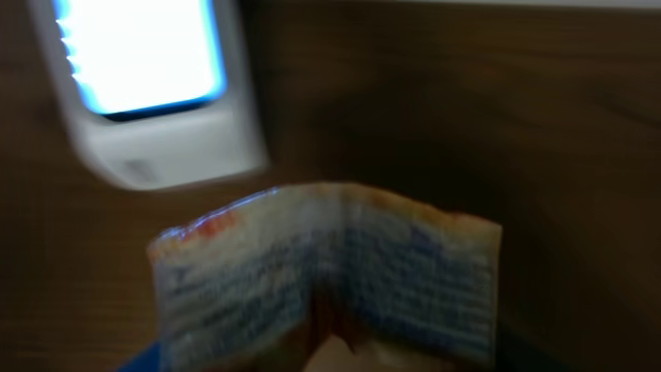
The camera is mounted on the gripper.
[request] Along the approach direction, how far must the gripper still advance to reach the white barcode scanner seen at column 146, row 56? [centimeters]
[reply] Around 12 centimeters
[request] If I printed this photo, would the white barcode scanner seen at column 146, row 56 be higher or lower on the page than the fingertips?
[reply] Higher
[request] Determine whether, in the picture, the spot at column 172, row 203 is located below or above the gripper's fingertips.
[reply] Above
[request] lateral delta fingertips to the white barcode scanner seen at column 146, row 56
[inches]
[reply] 4 inches to the left
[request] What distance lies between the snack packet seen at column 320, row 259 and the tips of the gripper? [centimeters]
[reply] Around 3 centimeters
